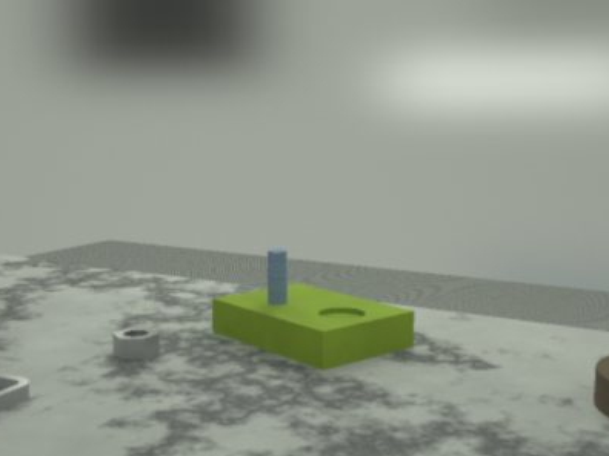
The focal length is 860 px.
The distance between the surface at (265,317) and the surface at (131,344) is 107 mm.
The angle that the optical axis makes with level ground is 8 deg.
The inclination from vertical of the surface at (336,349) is 0 deg.
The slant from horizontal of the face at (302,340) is 90 deg.
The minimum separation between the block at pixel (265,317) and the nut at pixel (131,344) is 67 mm.
